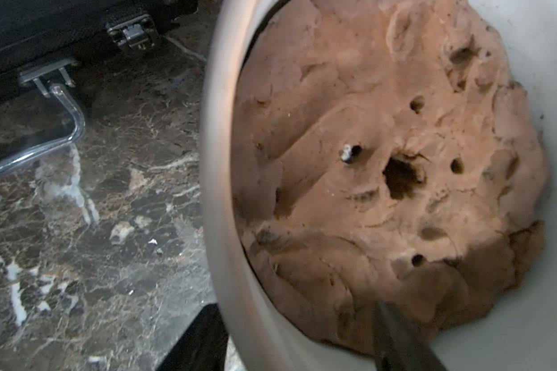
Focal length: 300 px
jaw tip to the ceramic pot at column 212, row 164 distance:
6 cm
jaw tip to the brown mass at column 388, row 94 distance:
9 cm
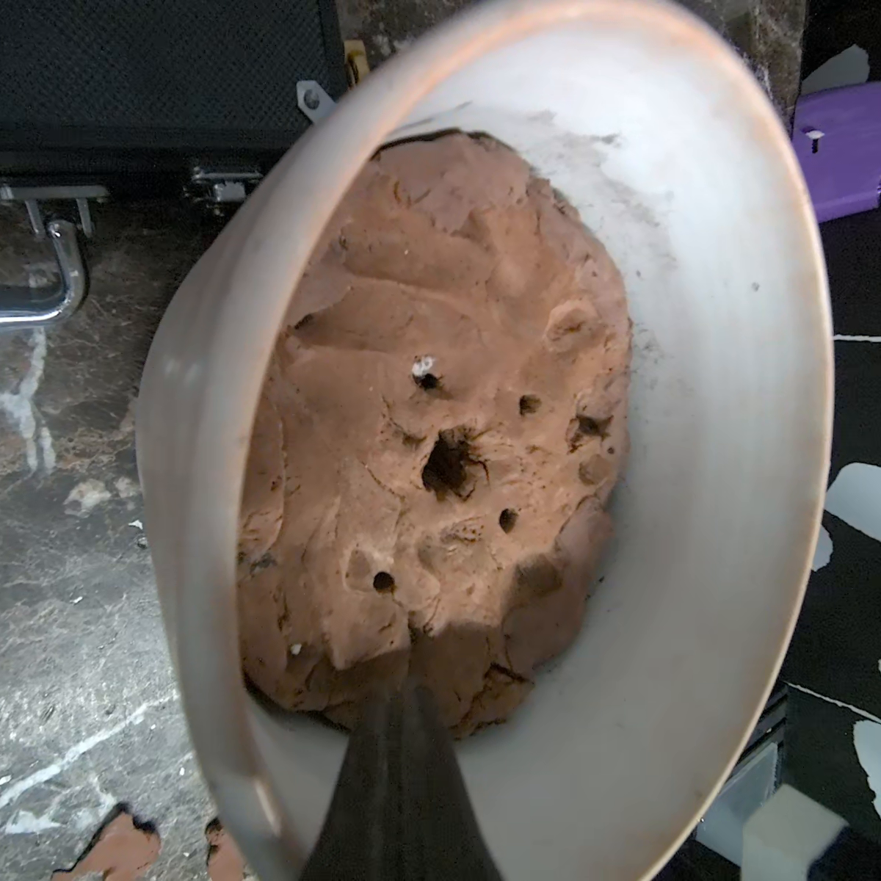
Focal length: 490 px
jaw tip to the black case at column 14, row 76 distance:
18 cm
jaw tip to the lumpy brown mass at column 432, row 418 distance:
6 cm
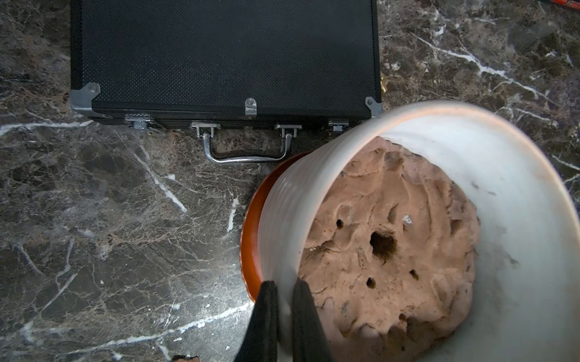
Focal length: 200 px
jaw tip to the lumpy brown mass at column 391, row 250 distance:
8 cm
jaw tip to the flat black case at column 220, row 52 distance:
20 cm
